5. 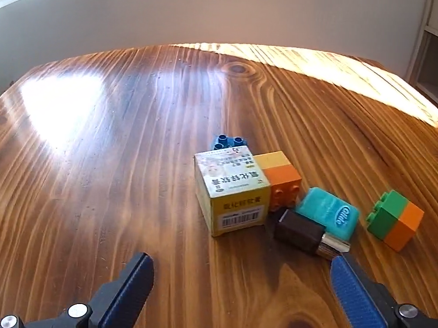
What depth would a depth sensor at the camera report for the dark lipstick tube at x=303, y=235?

19.1 centimetres

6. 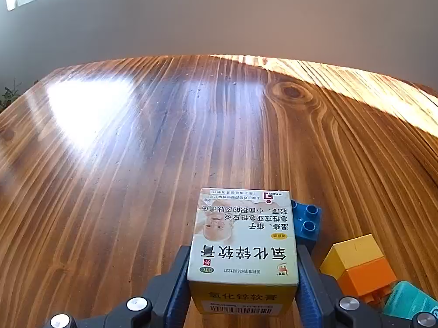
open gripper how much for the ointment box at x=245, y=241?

4.2 centimetres

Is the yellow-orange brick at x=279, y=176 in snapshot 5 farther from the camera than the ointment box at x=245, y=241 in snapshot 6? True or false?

true

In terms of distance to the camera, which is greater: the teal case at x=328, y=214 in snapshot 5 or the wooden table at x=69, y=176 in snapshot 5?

the wooden table

